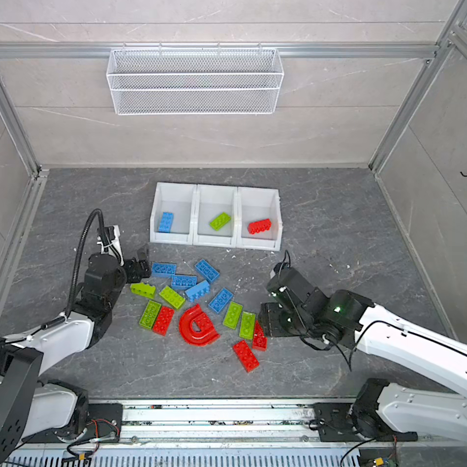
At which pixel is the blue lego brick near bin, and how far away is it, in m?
(166, 222), 1.069 m
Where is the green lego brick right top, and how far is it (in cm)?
(219, 222), 107.4 cm
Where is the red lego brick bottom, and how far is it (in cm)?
(249, 362), 81.7 cm
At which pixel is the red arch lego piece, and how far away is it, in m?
(195, 326), 0.885 m
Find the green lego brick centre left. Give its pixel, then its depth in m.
(168, 294), 0.922 m
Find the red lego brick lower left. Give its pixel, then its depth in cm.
(163, 320), 87.6 cm
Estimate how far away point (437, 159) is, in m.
0.988
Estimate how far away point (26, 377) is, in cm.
43.6
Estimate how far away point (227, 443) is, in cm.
73.1
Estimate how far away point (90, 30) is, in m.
0.908
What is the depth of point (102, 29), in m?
0.903
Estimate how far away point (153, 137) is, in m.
1.174
